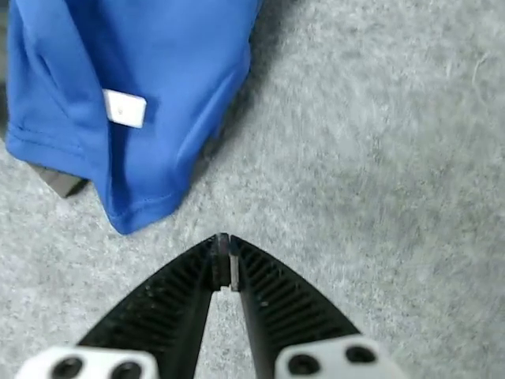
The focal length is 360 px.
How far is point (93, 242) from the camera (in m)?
0.210
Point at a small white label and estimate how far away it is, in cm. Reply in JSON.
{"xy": [125, 108], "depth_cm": 16.1}
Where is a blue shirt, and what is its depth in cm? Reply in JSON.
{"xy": [177, 54], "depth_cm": 15.9}
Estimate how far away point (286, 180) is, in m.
0.202
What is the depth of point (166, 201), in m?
0.196
